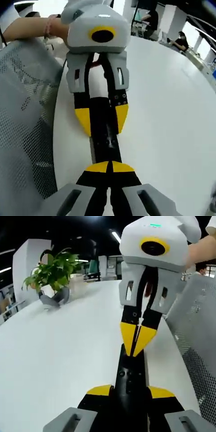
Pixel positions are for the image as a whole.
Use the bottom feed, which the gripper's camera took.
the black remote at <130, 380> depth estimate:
10.2 cm
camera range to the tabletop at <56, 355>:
19.2 cm
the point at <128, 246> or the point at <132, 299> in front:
the point at <128, 246>
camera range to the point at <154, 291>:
12.4 cm
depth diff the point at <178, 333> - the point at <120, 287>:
9.4 cm
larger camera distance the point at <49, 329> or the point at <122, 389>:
the point at <49, 329>
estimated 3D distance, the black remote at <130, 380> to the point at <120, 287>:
11.3 cm
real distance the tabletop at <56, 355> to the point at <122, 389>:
15.5 cm
